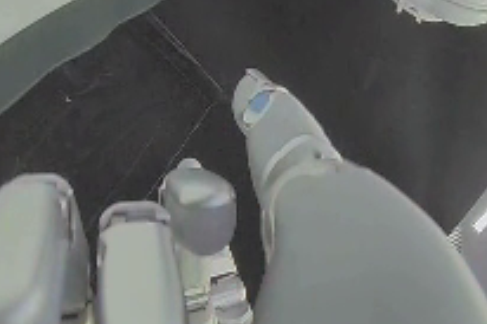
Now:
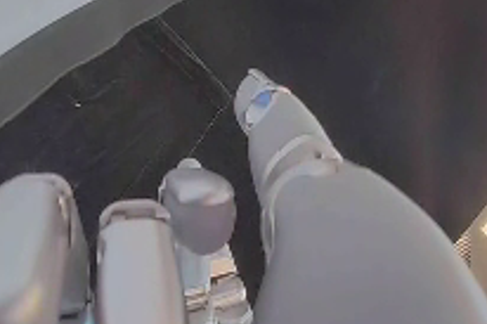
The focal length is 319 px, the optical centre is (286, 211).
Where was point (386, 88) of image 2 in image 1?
[377, 84]
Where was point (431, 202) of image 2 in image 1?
[422, 198]
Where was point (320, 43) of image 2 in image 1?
[311, 39]
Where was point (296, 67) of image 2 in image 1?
[289, 62]
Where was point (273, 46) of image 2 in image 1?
[265, 41]
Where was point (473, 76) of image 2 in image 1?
[465, 73]
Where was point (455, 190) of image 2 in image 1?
[446, 187]
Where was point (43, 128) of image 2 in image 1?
[34, 123]
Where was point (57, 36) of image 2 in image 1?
[45, 32]
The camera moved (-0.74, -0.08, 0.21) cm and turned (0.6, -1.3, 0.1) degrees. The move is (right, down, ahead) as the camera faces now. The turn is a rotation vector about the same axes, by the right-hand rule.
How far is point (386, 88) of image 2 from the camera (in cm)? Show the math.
Match in image 1: (377, 84)
Lens distortion: too large to triangulate
Estimated depth ≈ 101.2 cm
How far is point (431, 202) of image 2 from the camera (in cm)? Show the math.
Match in image 1: (422, 198)
Lens distortion: too large to triangulate
Estimated depth ≈ 119.8 cm
